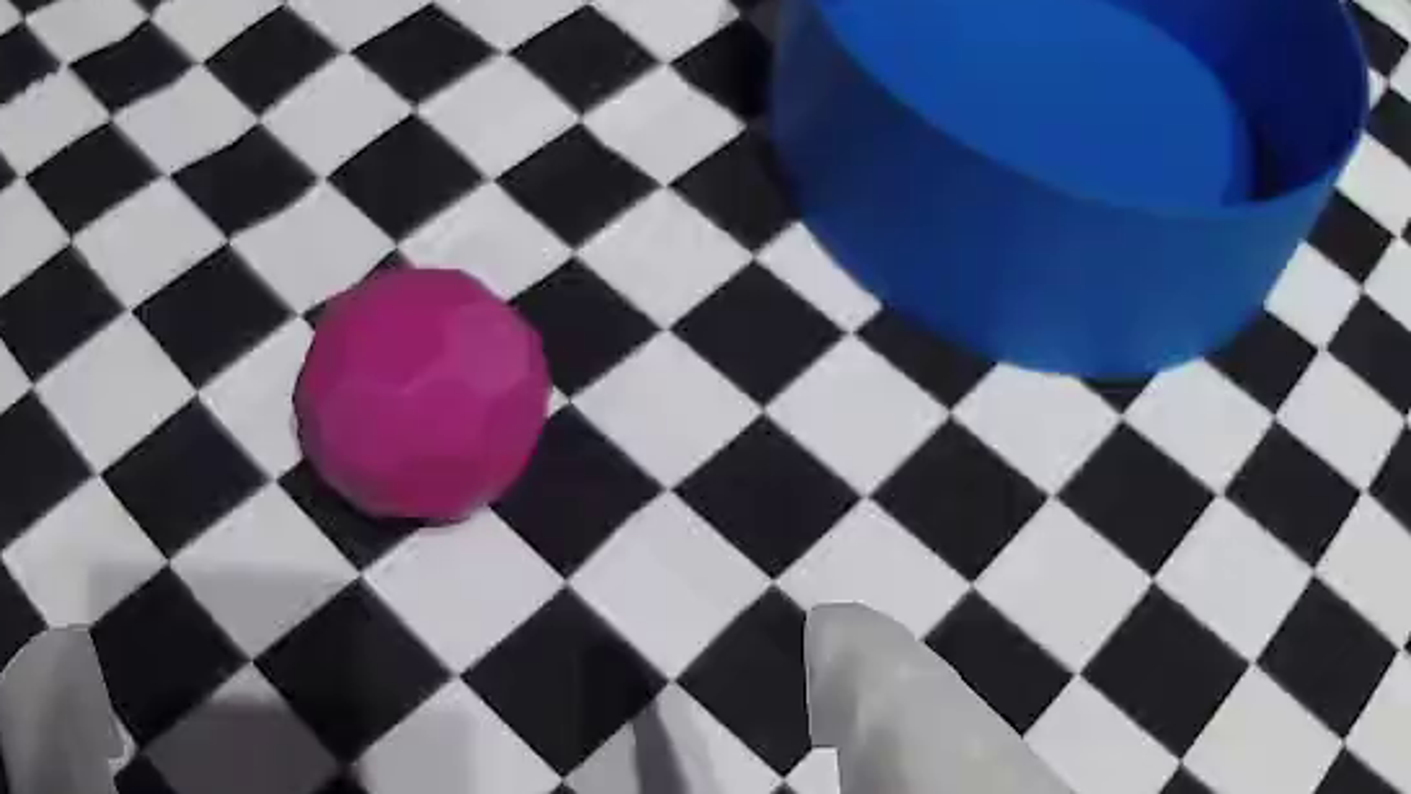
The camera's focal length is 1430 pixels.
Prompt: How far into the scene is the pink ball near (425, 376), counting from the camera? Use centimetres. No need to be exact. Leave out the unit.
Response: 17

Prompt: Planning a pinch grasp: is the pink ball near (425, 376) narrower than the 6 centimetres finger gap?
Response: Yes.

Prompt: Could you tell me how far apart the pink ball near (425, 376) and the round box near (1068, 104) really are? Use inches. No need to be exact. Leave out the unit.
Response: 5

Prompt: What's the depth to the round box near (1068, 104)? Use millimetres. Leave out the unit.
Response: 250

